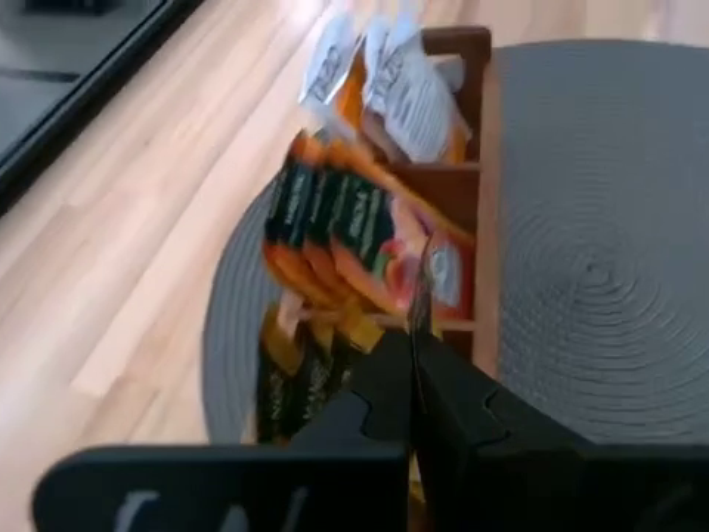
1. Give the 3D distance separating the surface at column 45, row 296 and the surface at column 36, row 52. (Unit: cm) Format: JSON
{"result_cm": 273.9}
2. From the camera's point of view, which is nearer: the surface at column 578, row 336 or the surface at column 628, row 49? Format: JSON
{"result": "surface at column 578, row 336"}
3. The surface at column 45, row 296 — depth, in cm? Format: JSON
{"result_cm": 27.5}
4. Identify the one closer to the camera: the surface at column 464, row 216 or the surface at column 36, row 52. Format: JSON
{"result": "surface at column 464, row 216"}
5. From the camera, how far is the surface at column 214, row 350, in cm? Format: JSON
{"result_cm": 23.2}
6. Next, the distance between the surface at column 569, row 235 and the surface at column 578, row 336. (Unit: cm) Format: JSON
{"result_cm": 5.5}
